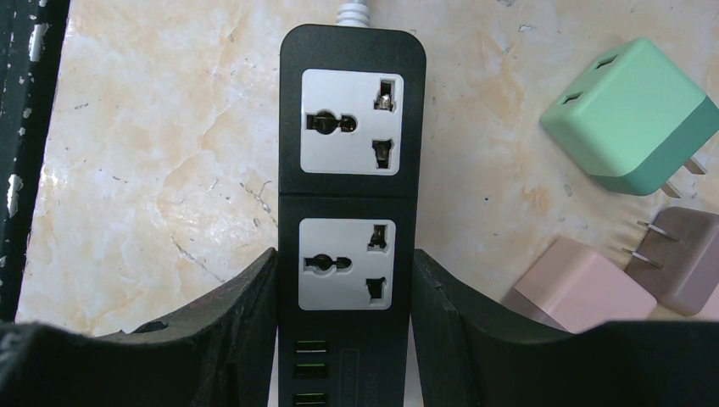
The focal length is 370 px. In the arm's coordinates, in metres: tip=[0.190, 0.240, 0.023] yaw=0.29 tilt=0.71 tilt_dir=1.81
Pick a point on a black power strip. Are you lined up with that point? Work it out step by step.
Black power strip: at (342, 345)
Where the gripper would land if lowered straight down: (350, 256)
Gap right in the picture ≈ -0.003 m
Gap up in the picture ≈ -0.026 m
Picture right, in the arm's axes = (cos(yaw), sin(yaw)) = (cos(0.29), sin(0.29)) = (0.958, 0.286)
Picture up, in the arm's axes = (-sin(yaw), cos(yaw)) = (-0.286, 0.958)
Move = gap right × picture right + gap up × picture up = -0.003 × (0.958, 0.286) + (-0.026) × (-0.286, 0.958) = (0.005, -0.026) m
Goal = tip + move = (0.190, 0.240) + (0.005, -0.026) = (0.195, 0.214) m
Distance to move = √(0.005² + (-0.026)²) = 0.026 m
Lined up (within 0.02 m)? 0.026 ≥ 0.02, so no
